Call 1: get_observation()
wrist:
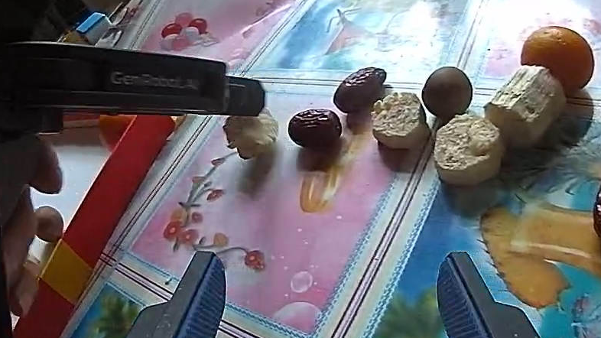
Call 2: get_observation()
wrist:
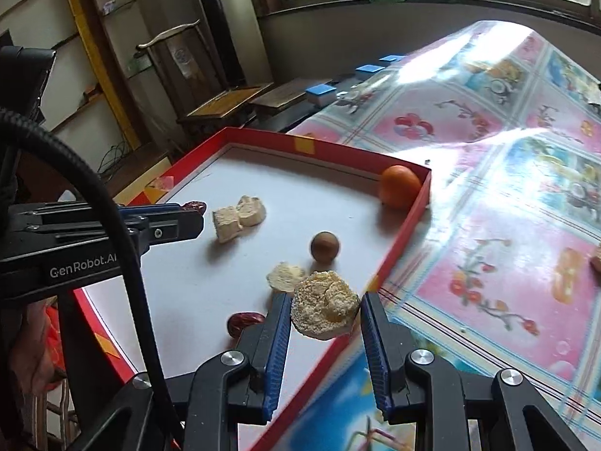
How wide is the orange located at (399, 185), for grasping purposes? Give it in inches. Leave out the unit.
1.3
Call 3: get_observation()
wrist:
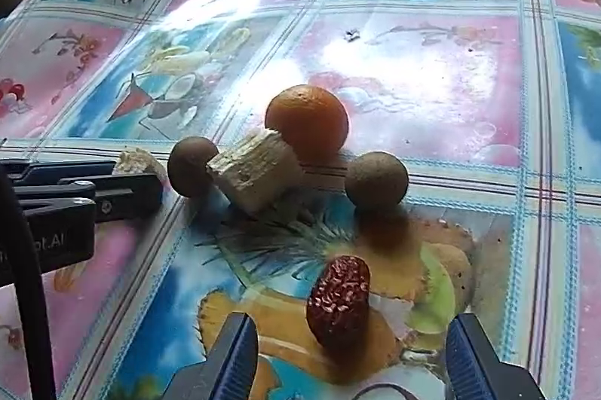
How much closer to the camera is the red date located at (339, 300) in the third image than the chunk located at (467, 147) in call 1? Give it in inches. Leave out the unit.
1.6
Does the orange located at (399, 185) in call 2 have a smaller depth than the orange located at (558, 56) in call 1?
no
